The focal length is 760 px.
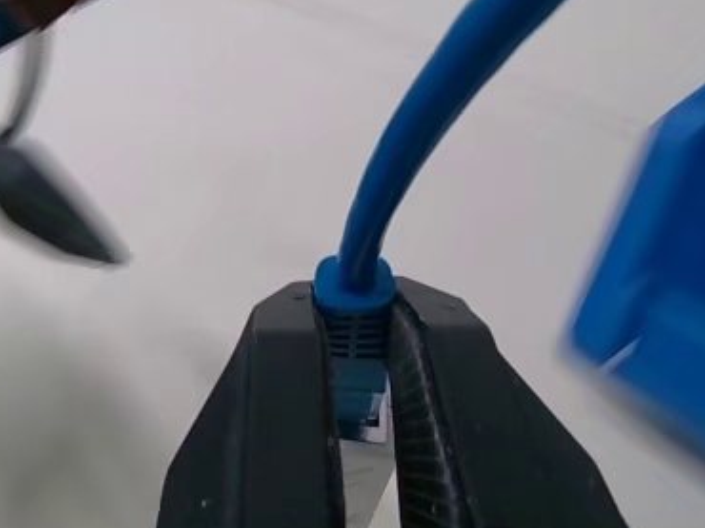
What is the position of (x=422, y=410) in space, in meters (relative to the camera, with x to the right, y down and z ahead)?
(0.006, 0.014, 0.073)

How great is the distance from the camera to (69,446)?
0.880 feet

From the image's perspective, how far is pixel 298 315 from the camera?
8.3 cm

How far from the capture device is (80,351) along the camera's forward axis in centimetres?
30.1

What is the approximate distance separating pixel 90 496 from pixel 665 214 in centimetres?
19.8

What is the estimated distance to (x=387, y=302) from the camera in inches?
3.54

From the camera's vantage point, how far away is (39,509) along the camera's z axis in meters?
0.252

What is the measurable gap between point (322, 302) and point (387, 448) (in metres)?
0.027

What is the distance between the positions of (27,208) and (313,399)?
0.507 ft

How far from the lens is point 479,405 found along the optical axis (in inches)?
2.80

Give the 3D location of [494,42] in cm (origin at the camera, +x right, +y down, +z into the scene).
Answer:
(1.2, -1.9, 6.6)

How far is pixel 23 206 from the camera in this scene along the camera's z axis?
19.6 centimetres

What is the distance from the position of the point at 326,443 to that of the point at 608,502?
24 millimetres

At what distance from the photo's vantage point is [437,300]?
0.089 m

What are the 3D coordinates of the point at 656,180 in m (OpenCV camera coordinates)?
(0.071, -0.020, 0.184)

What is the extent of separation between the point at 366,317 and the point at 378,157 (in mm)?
21

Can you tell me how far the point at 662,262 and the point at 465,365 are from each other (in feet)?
0.426

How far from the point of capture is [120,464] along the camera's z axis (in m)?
0.259
